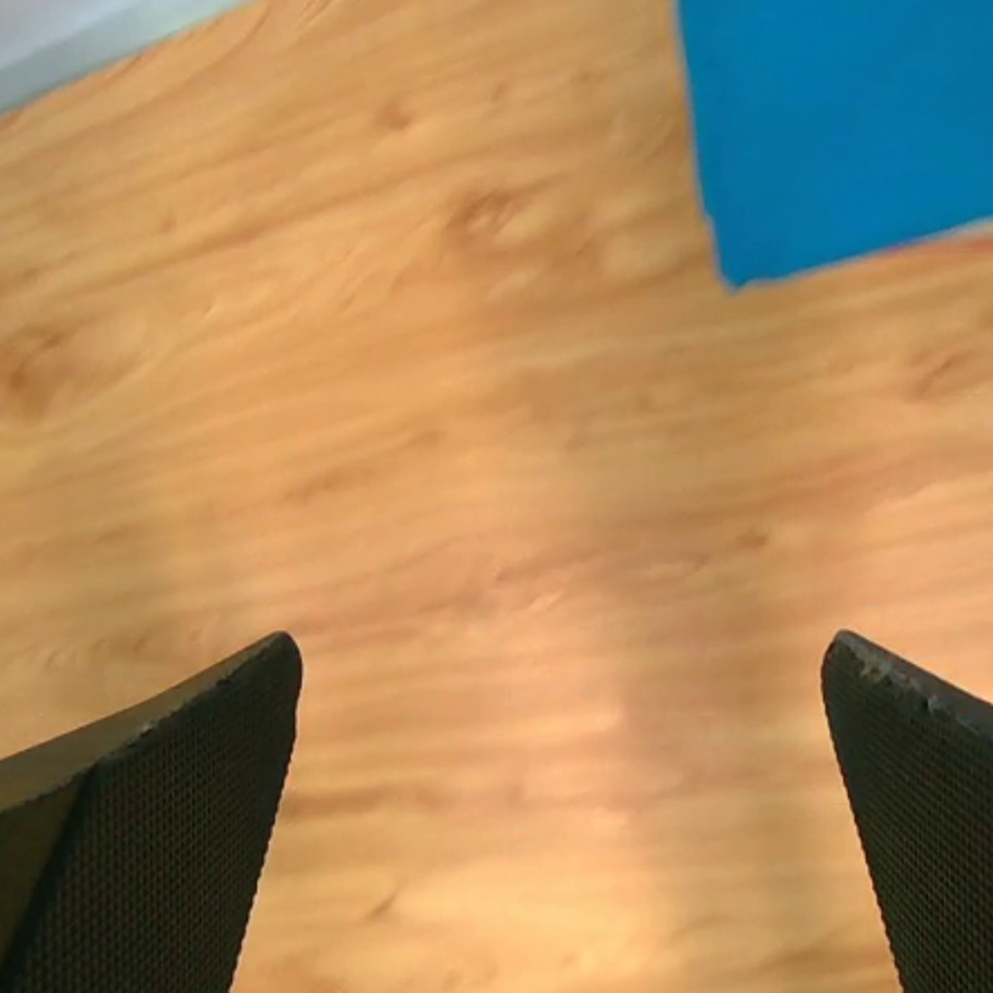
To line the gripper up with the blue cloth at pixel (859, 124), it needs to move 121 millimetres to the right.
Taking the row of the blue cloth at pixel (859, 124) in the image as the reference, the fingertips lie below it.
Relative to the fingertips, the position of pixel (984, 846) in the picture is lower.
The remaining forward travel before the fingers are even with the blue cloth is 277 millimetres.
